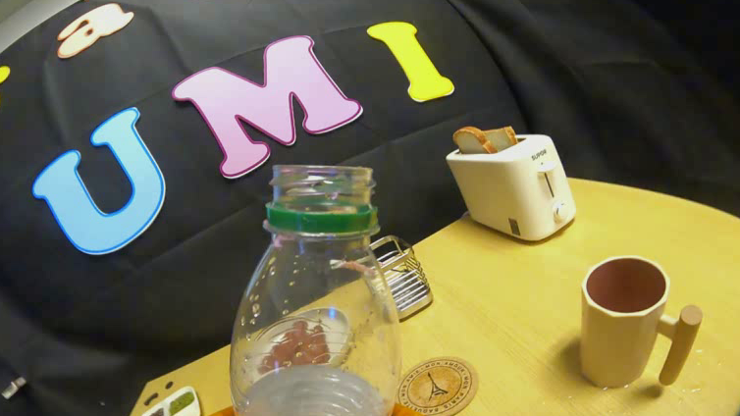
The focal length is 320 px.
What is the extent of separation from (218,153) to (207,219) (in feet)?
0.570

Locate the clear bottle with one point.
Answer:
[314, 341]

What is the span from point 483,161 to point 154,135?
688 mm

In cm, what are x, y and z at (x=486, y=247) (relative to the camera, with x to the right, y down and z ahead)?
(22.4, 7.7, 58.7)

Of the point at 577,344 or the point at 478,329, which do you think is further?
the point at 478,329

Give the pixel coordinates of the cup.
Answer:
(621, 322)

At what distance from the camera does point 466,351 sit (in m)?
0.337

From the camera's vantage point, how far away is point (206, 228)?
0.645 m

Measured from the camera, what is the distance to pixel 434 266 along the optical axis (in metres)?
0.603

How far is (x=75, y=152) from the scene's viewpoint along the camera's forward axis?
0.538m

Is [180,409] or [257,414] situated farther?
[180,409]

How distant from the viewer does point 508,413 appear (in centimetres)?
21.9

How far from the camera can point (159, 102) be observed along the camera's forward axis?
622mm

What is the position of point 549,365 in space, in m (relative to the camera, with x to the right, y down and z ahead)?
(0.196, 0.169, 0.259)

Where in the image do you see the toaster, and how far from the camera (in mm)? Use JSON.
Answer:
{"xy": [513, 184], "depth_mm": 490}

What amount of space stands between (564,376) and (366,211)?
0.981 ft

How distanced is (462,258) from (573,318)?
0.282m

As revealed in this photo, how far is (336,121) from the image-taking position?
757 millimetres

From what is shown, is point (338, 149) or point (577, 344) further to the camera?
point (338, 149)

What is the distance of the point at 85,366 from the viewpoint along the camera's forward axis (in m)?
0.496
